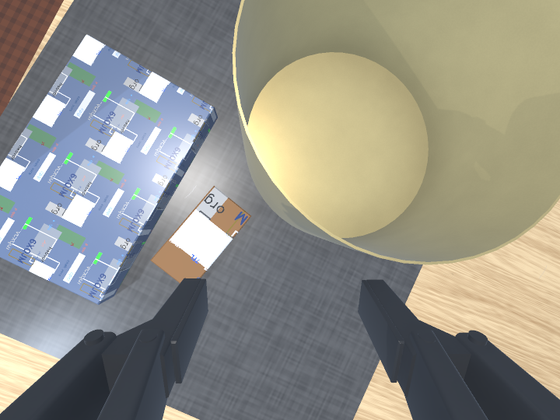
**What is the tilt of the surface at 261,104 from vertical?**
around 90°

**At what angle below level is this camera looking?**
around 83°

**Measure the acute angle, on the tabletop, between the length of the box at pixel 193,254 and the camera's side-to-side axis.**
around 51°

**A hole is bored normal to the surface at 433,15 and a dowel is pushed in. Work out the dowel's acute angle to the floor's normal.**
around 89°

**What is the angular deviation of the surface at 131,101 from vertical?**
around 90°

